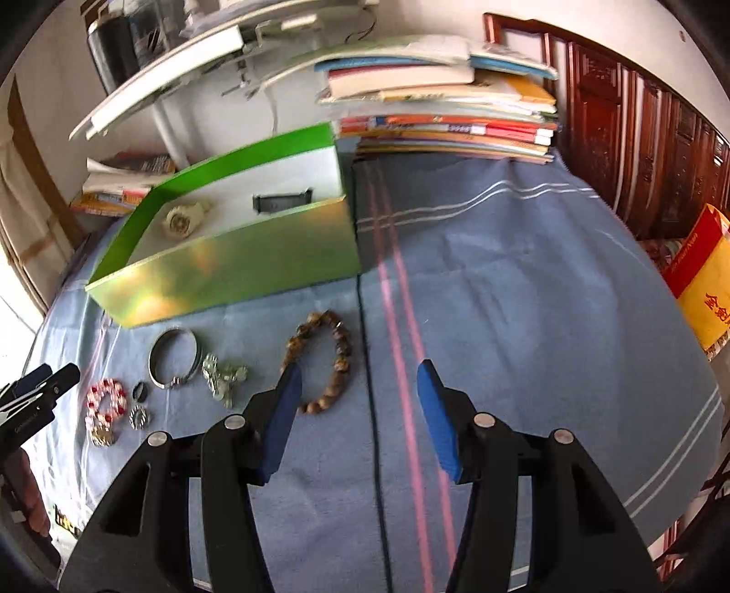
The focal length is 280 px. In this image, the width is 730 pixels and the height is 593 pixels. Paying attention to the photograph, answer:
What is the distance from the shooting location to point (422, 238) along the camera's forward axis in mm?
236

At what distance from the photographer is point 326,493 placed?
0.425ft

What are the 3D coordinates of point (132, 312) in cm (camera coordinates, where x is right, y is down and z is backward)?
(-23.3, 1.7, -21.6)

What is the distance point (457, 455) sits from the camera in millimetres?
64

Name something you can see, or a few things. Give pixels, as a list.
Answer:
- brown bead bracelet [326,361]

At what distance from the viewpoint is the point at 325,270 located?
0.711 feet

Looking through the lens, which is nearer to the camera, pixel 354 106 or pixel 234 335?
pixel 234 335

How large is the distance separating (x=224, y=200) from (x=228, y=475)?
1.254ft

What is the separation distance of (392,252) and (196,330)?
0.187 metres

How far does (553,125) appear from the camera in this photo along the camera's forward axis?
253mm

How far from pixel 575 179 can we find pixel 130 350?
1.936ft

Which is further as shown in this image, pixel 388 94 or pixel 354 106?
pixel 354 106

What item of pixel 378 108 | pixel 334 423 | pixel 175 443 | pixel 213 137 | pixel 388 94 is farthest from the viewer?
pixel 213 137

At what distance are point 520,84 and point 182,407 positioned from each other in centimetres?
52.6

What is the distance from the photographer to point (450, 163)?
31.2 cm

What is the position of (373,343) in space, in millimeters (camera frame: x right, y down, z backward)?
(9, 32, -188)

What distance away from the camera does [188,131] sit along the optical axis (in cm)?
46.6

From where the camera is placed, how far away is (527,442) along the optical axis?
65mm
